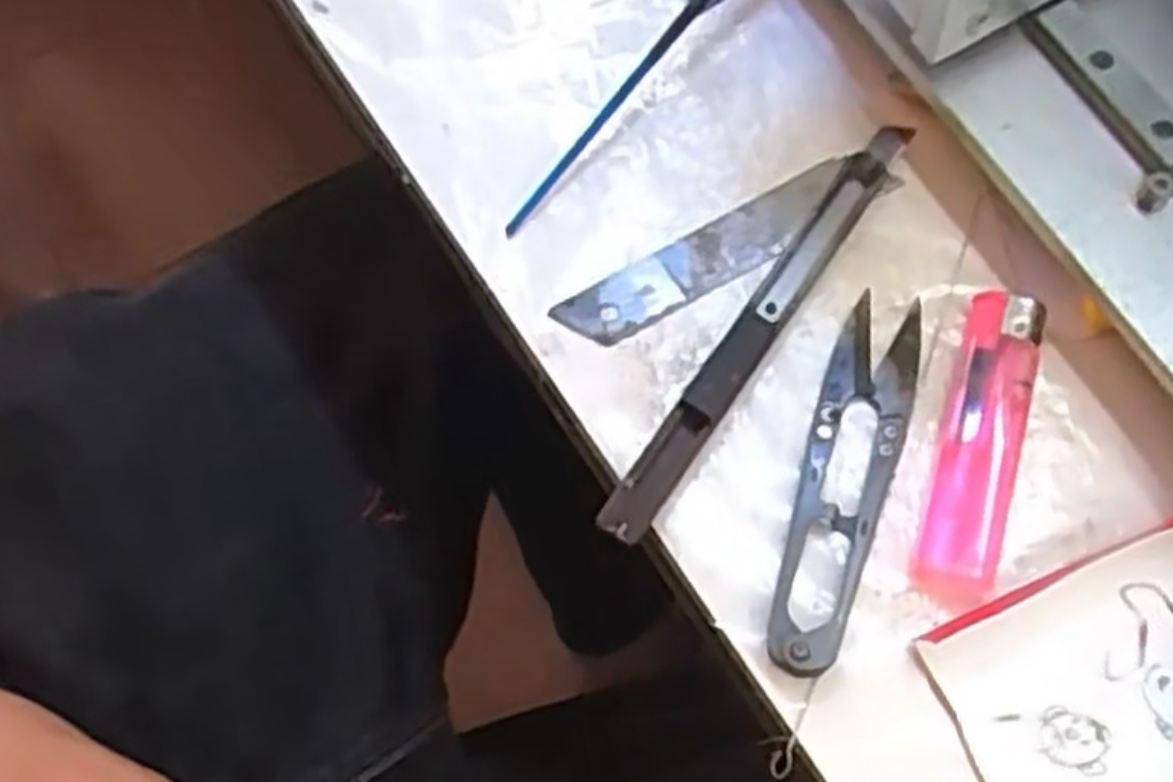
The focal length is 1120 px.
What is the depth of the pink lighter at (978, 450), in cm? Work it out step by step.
Edges: (1012, 293), (945, 608)
Actual size across the view ≈ 8.1 cm
Size in the image = √((1012 - 945)² + (608 - 293)²) = 322 px
Distance = focal length × actual size / size in the image = 1120 × 8.1 / 322 = 28.2 cm
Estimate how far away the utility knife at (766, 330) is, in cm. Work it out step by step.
Edges: (896, 127), (613, 536)
Actual size across the view ≈ 13.0 cm
Size in the image = √((896 - 613)² + (536 - 127)²) = 497 px
Distance = focal length × actual size / size in the image = 1120 × 13.0 / 497 = 29.3 cm
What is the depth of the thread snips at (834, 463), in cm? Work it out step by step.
Edges: (910, 303), (809, 680)
Actual size across the view ≈ 9.7 cm
Size in the image = √((910 - 809)² + (680 - 303)²) = 390 px
Distance = focal length × actual size / size in the image = 1120 × 9.7 / 390 = 27.9 cm
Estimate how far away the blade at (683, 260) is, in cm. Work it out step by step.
Edges: (553, 322), (840, 170)
Actual size across the view ≈ 8.7 cm
Size in the image = √((840 - 553)² + (322 - 170)²) = 325 px
Distance = focal length × actual size / size in the image = 1120 × 8.7 / 325 = 30.0 cm
